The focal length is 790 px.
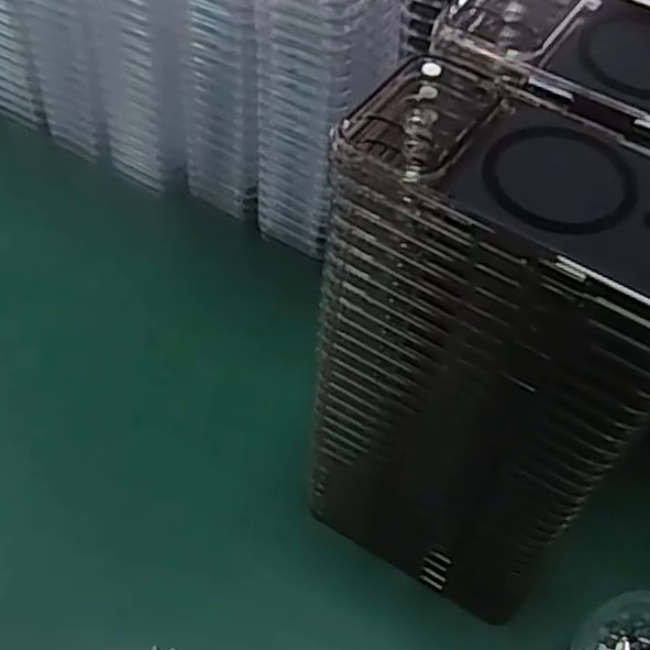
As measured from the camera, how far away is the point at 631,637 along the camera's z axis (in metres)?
0.44

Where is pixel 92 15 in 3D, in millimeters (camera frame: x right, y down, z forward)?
(-178, -234, 651)

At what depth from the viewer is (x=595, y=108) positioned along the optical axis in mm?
310

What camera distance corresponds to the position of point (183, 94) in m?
0.64

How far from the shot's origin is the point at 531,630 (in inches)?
18.32

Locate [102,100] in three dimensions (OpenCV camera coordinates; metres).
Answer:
(-0.184, -0.182, 0.693)

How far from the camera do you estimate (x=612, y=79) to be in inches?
12.41

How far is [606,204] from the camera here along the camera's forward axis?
277 mm

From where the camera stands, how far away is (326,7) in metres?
0.54

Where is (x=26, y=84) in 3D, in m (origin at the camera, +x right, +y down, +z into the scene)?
(-0.262, -0.208, 0.740)

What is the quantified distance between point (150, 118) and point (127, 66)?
0.04 metres

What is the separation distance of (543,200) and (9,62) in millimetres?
611

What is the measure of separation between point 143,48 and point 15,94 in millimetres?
176

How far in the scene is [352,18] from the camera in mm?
535

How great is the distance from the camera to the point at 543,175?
28.5 cm
